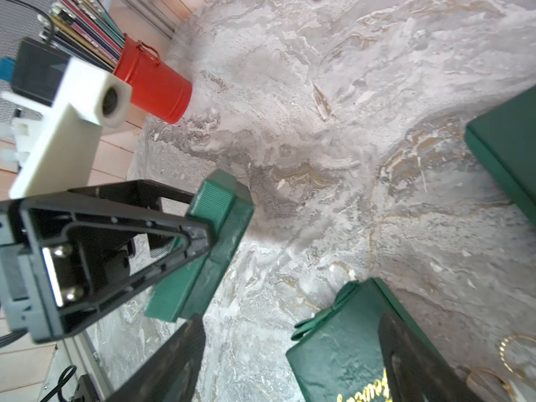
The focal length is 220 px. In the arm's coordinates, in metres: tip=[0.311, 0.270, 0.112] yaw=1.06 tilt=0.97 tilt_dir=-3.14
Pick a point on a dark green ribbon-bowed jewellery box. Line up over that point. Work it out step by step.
Dark green ribbon-bowed jewellery box: pixel (334, 347)
Spot straight below the gripper: (351, 312)
Offset right in the image ≈ -0.014 m
Offset up in the image ≈ -0.020 m
Image right, in the arm's axes = (cos(yaw), sin(yaw)) = (cos(1.06), sin(1.06)) = (0.489, 0.872)
Image up, in the arm's axes = (-sin(yaw), cos(yaw)) = (-0.872, 0.489)
Move = offset right · image right + offset up · image up = -0.014 · (0.489, 0.872) + (-0.020) · (-0.872, 0.489) = (0.011, -0.022) m
Target = tip + move = (0.311, 0.270) + (0.011, -0.022) = (0.322, 0.248) m
Distance to move = √(0.011² + (-0.022)²) = 0.025 m
Already lined up (within 0.02 m)? 0.025 ≥ 0.02, so no
